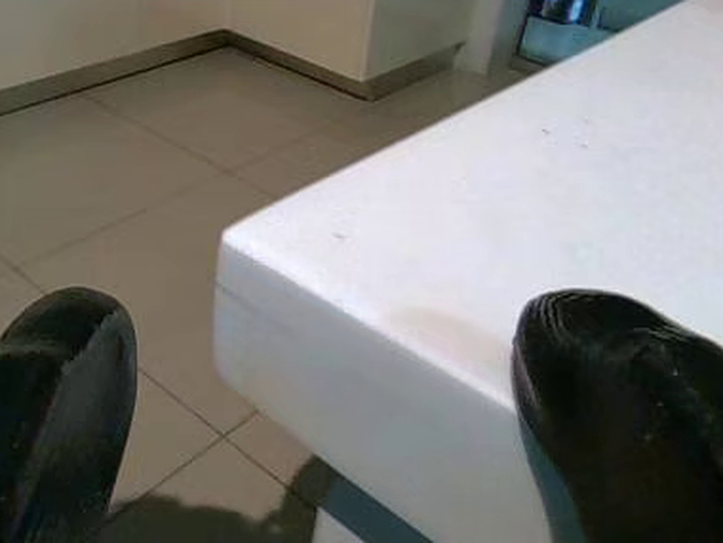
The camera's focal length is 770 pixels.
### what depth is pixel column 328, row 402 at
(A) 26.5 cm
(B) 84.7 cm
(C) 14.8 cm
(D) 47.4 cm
C

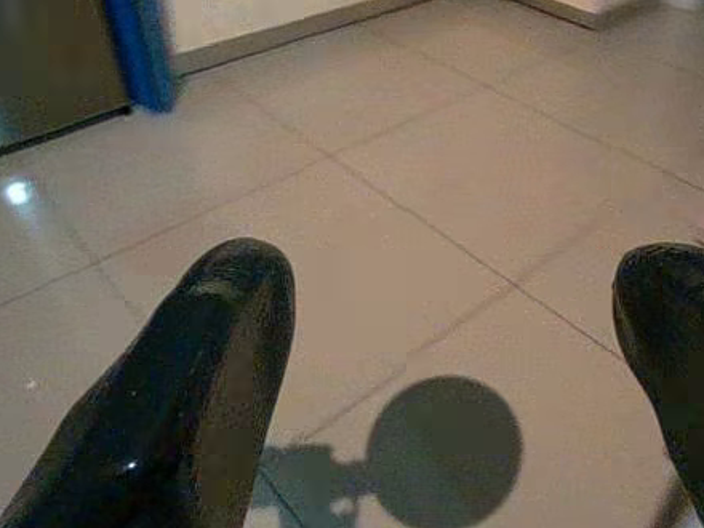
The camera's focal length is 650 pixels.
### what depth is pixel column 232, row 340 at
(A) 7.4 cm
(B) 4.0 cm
A

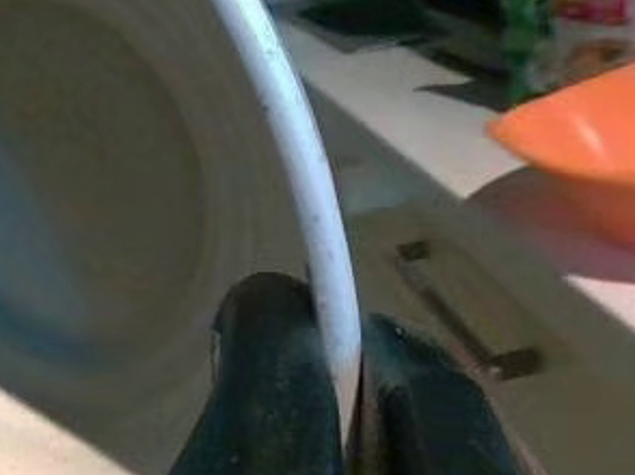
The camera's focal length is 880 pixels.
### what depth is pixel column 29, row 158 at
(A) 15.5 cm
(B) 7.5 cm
A

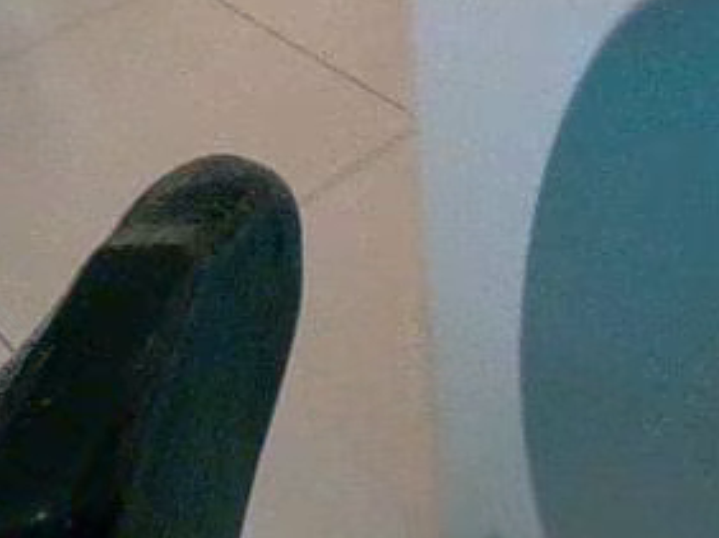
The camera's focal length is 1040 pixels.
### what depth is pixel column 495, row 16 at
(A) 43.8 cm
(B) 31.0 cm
A

